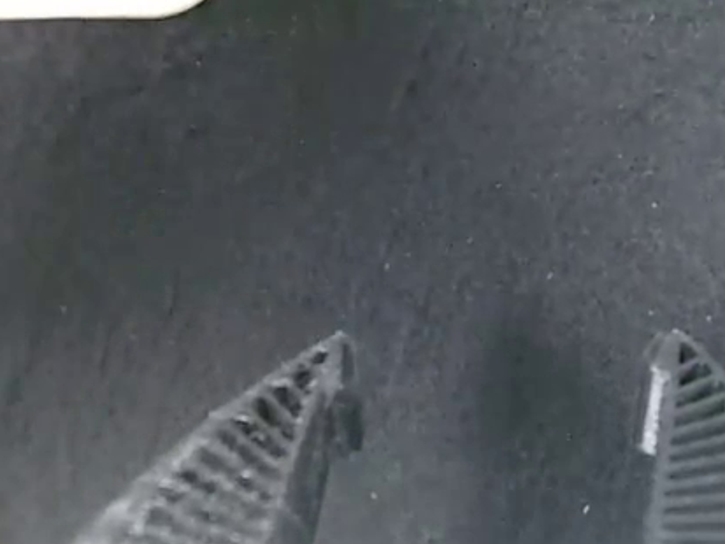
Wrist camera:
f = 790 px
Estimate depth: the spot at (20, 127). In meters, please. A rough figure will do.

0.19 meters.

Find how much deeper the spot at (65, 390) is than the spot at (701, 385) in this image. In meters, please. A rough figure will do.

0.06 meters.

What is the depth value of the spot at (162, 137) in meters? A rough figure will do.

0.18 meters.

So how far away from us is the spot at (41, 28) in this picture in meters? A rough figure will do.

0.19 meters.

